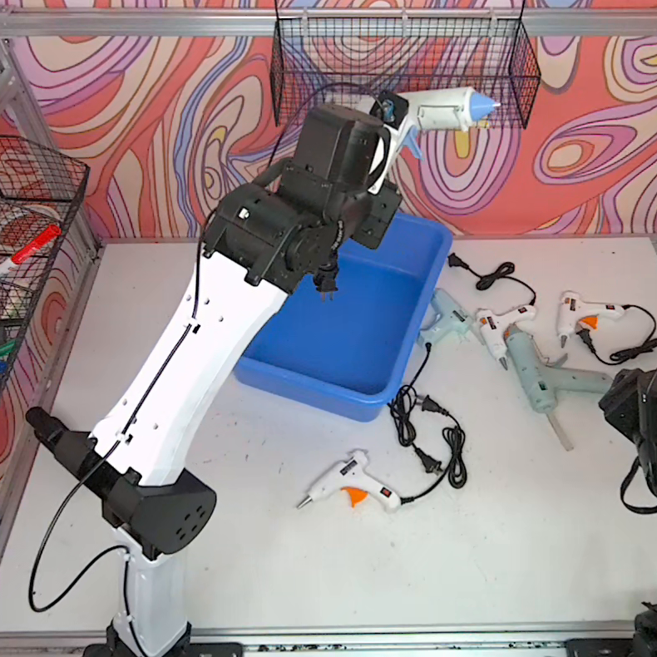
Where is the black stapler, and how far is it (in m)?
(43, 426), 0.926 m
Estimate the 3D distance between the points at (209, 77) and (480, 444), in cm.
74.1
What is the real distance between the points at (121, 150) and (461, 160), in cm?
62.5
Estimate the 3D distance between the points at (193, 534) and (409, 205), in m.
0.83
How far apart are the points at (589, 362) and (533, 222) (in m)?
0.33
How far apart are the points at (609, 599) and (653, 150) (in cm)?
76.8
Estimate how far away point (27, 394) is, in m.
1.04
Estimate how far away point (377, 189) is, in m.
0.61
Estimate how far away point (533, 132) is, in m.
1.10
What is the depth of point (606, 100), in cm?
103.5
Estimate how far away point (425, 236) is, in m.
1.08
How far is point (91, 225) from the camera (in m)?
1.22
